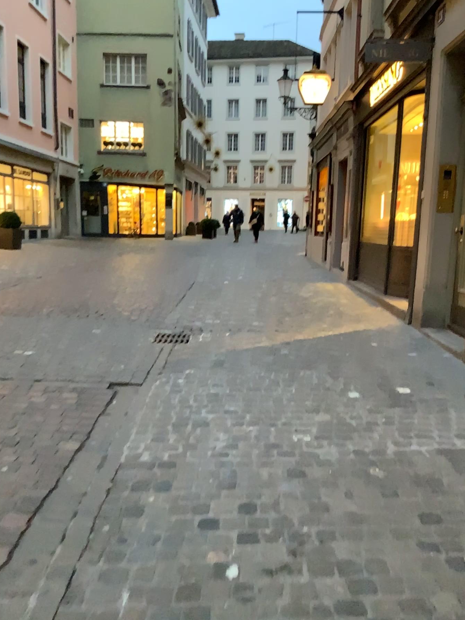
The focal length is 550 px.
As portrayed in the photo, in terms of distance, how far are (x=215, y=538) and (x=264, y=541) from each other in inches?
7.4

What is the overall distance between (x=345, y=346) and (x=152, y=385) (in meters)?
1.79

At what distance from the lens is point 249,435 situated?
3084 millimetres

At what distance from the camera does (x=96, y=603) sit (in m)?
1.77

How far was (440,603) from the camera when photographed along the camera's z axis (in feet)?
5.76

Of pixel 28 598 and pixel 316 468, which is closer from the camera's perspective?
pixel 28 598

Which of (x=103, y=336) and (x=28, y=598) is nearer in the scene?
(x=28, y=598)

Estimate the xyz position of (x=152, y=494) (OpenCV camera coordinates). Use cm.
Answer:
(-35, 81, 243)

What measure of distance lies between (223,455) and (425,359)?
7.63 ft

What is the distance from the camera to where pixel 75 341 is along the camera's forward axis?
4617mm

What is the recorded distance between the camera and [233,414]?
11.1 feet

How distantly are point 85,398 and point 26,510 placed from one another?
1.30m

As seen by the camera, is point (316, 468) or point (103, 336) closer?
point (316, 468)

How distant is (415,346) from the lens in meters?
4.77

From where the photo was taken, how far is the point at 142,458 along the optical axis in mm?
2778

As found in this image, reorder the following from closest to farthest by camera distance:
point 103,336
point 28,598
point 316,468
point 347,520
point 28,598 → point 347,520 → point 316,468 → point 103,336

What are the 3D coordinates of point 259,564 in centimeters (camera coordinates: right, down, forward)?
(10, 91, 197)

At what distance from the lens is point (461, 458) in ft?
9.14

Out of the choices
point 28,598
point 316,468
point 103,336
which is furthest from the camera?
point 103,336

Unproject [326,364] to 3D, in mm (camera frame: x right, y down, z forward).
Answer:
(746, 436, 4367)

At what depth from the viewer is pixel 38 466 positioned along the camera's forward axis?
268 cm

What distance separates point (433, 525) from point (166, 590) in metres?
1.09

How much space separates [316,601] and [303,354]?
2881mm
